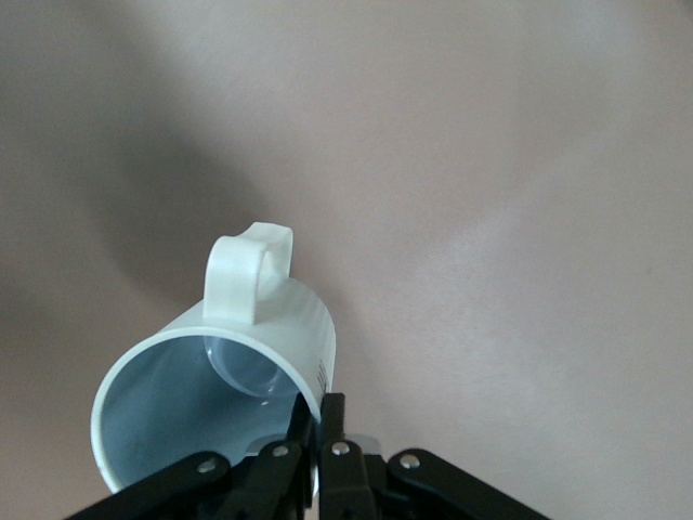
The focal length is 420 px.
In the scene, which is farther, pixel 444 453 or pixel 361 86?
pixel 444 453

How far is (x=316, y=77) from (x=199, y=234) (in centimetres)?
13.4

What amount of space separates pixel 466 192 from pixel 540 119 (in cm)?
7.1

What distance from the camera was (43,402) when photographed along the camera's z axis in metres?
0.300

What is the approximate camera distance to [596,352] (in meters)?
0.301

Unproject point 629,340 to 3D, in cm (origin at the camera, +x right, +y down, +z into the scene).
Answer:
(20.3, 5.7, 30.0)

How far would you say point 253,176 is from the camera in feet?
0.944

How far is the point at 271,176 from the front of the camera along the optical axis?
0.945ft

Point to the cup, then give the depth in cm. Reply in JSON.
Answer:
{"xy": [217, 379], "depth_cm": 21.2}

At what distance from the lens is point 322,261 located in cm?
29.4

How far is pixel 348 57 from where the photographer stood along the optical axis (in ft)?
0.926

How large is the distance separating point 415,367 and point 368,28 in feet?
0.778

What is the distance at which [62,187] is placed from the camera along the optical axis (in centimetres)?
28.6

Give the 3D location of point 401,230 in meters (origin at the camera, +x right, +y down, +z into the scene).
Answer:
(0.036, -0.022, 0.293)

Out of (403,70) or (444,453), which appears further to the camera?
(444,453)

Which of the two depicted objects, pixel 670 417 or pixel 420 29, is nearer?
pixel 420 29

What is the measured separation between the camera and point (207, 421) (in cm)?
19.2

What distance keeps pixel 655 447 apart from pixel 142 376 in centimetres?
35.2
